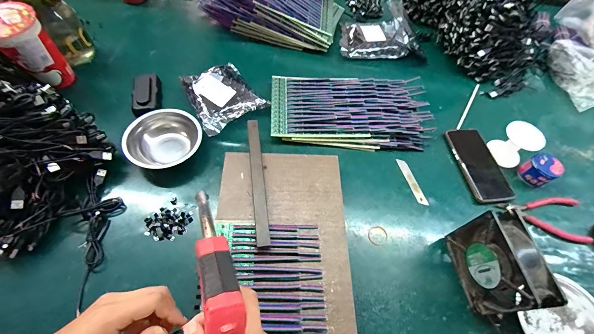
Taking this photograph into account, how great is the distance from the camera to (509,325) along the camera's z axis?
40.1cm

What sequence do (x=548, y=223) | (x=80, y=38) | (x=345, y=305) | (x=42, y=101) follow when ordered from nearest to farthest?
(x=345, y=305) < (x=42, y=101) < (x=548, y=223) < (x=80, y=38)

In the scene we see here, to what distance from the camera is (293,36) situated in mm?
674

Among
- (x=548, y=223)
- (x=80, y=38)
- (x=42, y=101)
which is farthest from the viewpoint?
(x=80, y=38)

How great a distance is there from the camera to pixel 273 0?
2.051 feet

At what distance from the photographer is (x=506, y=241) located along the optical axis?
35.2cm

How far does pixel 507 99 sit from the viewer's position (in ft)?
2.13

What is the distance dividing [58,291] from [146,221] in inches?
5.29

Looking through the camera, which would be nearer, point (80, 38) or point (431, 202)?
point (431, 202)

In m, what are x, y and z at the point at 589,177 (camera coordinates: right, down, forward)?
(0.595, 0.021, 0.557)

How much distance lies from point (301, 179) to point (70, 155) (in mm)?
358

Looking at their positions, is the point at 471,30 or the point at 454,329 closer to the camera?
the point at 454,329

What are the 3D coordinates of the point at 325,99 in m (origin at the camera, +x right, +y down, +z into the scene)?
(0.061, -0.143, 0.580)

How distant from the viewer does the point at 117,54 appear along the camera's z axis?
2.100ft

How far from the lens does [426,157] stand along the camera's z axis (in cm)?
55.3

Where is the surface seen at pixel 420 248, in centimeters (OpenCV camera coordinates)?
(20.8, 13.7, 45.9)

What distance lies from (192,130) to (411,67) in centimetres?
56.2

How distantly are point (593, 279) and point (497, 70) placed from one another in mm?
467

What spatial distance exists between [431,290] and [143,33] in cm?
82.0

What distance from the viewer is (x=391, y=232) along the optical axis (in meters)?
0.47

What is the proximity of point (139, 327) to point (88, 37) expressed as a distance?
2.130 ft

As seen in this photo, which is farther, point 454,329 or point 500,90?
point 500,90

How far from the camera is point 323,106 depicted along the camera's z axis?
570 mm
